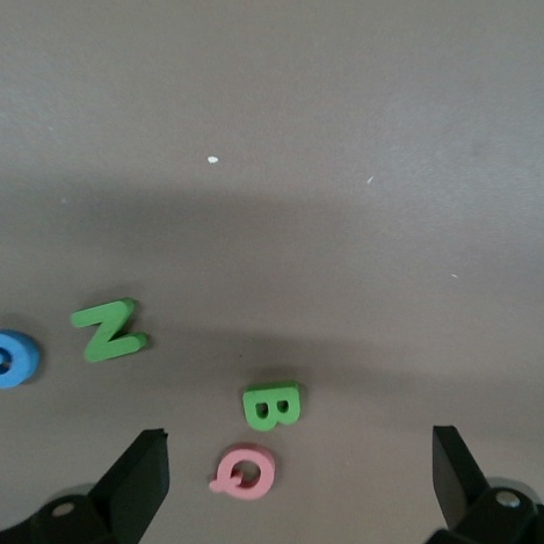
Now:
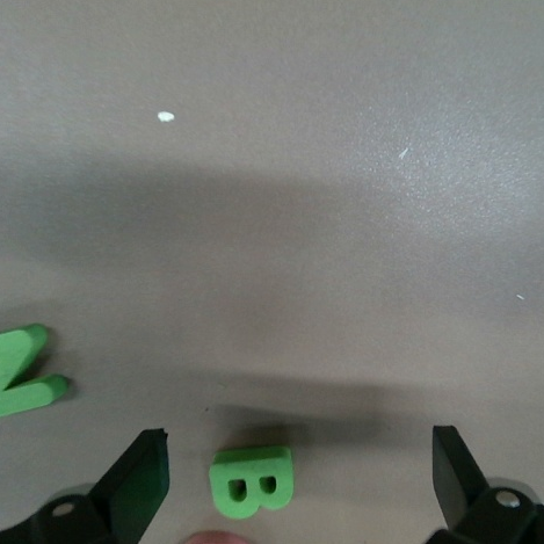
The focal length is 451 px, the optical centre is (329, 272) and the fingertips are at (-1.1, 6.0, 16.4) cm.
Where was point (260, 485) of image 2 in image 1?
[278, 406]
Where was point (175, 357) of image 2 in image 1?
[219, 320]
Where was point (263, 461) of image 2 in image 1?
[280, 389]
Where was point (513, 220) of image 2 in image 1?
[447, 223]
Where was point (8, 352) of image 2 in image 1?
[111, 316]
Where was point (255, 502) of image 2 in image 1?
[274, 419]
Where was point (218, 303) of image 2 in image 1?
[248, 283]
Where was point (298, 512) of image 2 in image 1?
[304, 427]
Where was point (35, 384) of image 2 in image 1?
[127, 338]
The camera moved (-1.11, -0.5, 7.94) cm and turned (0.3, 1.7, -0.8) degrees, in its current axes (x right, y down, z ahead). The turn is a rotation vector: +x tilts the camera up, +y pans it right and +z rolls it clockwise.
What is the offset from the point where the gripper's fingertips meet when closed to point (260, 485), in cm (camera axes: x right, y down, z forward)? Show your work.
Same point in image 1: (278, 406)
Lens distortion: small
Corrected for the turn = (278, 406) rotated by (-0.3, -1.7, 0.8) degrees = (262, 408)
Shift in y = 408 - 485 = -77 px
Pixels from centre = 408 - 272 = 136 px
Depth = (focal length × move down - pixels from centre × move ahead) / shift = (451 × (-0.5) - 136 × 7.94) / (-77) = (-225.5 - 1079.84) / (-77) = -1305.34 / (-77) = 17.0 cm
Right of the camera = (x - centre x) × depth / focal length = (260 - 329) × 17.0 / 451 = -2.6 cm
Down from the camera = (y - centre y) × depth / focal length = (485 - 272) × 17.0 / 451 = 8.0 cm
From the fingertips = (right, down, depth) - fingertips = (-2.6, 8.0, 17.0) - (-1.1, 6.0, 16.4) = (-1.5, 2.0, 0.6) cm
Between the fingers? no
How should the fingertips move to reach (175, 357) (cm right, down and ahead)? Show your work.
Same point in image 1: (219, 320)
Lens distortion: small
Corrected for the turn = (219, 320) rotated by (-0.3, -1.7, 0.8) degrees = (204, 321)
Shift in y = 321 - 357 = -36 px
Pixels from centre = 321 - 272 = 49 px
Depth = (focal length × move down - pixels from centre × move ahead) / shift = (451 × (-0.5) - 49 × 7.94) / (-36) = (-225.5 - 389.06) / (-36) = -614.56 / (-36) = 17.1 cm
Right of the camera = (x - centre x) × depth / focal length = (175 - 329) × 17.1 / 451 = -5.8 cm
Down from the camera = (y - centre y) × depth / focal length = (357 - 272) × 17.1 / 451 = 3.2 cm
From the fingertips = (right, down, depth) - fingertips = (-5.8, 3.2, 17.1) - (-1.1, 6.0, 16.4) = (-4.7, -2.8, 0.7) cm
Between the fingers? no
